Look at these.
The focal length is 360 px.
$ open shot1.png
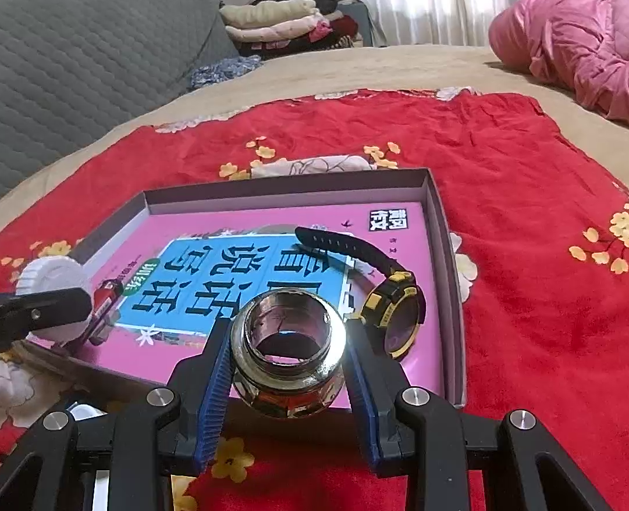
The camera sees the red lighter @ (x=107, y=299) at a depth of 24.1 centimeters.
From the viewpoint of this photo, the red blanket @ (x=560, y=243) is 23.0 centimeters away.
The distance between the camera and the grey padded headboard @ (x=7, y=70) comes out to 55.2 centimeters.
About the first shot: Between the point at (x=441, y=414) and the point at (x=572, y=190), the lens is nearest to the point at (x=441, y=414).
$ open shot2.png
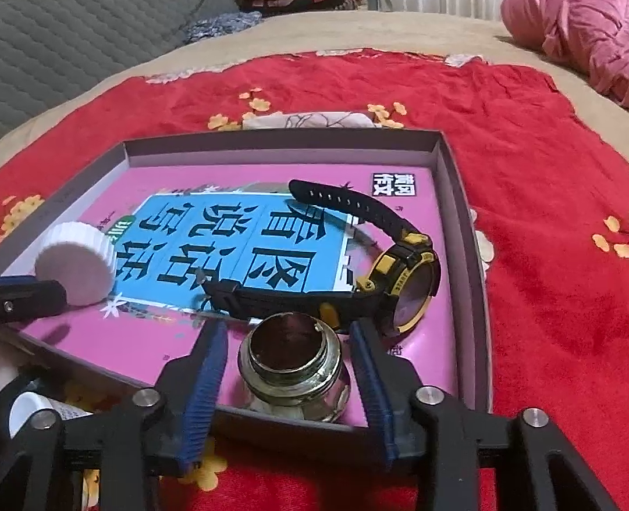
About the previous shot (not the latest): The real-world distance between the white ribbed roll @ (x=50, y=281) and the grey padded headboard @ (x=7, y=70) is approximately 86.6 centimeters.
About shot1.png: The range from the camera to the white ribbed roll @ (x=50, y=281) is 15.7 centimeters.
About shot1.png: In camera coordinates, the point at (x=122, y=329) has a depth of 22.4 centimeters.
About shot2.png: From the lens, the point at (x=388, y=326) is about 13.7 centimeters away.
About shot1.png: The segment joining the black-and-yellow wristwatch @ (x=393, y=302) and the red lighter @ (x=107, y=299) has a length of 21.1 centimeters.
